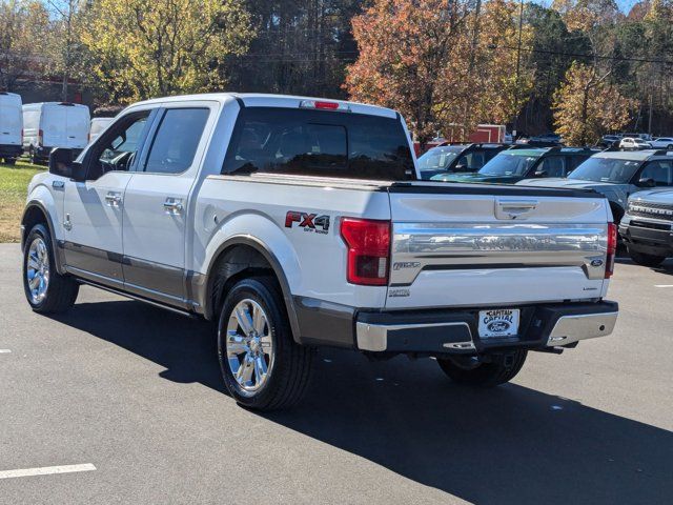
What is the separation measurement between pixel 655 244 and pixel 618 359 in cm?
630

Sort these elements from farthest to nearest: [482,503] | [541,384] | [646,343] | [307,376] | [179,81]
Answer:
[179,81] → [646,343] → [541,384] → [307,376] → [482,503]

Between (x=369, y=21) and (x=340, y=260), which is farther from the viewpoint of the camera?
(x=369, y=21)

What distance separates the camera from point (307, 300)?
5188 millimetres

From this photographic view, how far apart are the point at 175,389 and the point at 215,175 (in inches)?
61.0

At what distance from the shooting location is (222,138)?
637cm

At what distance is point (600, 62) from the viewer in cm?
6956

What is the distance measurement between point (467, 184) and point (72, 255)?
389 centimetres

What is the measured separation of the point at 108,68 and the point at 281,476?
34.2m

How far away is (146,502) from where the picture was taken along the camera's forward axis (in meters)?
4.30

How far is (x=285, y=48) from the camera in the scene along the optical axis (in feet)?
192

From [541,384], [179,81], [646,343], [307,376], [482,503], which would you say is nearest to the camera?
[482,503]

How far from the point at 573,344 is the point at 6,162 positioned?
31.1 metres

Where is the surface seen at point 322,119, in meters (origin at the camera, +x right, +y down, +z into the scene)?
(-0.11, -1.05, 6.88)

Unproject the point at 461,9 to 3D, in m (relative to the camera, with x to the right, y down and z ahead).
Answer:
(4.04, -7.87, 28.41)

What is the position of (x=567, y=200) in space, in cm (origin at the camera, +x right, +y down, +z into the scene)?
(146, -33, 555)

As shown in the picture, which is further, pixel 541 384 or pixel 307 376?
pixel 541 384

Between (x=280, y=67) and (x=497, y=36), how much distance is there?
28795 millimetres

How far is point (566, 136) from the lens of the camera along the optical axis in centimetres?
5547

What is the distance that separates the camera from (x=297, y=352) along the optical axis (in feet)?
17.9

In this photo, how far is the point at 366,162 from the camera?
23.3 ft

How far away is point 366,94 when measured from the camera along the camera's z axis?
94.3ft

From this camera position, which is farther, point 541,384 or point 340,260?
point 541,384
